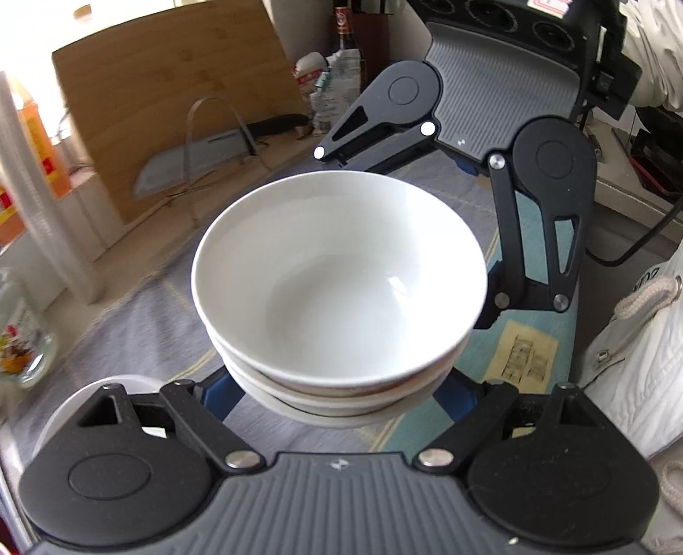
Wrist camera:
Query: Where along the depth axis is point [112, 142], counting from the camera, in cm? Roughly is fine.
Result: 29
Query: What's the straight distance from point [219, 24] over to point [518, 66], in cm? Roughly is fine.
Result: 46
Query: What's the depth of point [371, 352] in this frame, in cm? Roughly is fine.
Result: 13
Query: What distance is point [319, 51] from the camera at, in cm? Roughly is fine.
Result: 58
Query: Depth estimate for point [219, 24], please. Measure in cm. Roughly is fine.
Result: 35
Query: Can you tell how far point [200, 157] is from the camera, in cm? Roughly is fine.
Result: 38
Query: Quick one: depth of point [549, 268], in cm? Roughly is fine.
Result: 11
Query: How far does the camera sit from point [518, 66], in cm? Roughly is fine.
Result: 10
